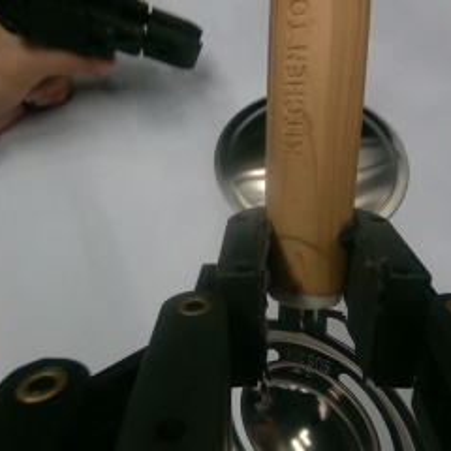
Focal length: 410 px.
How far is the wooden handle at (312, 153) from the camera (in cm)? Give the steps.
Real size ~ 2.2 cm
Endpoints: (265, 152), (357, 154)
Size in pixels = sqrt((357 - 265)**2 + (154 - 152)**2) = 92 px
Distance from the camera = focal length * real size / size in pixels = 410 * 2.2 / 92 = 9.8 cm
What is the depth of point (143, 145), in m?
0.32
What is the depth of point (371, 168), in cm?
31.0
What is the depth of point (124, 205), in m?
0.29
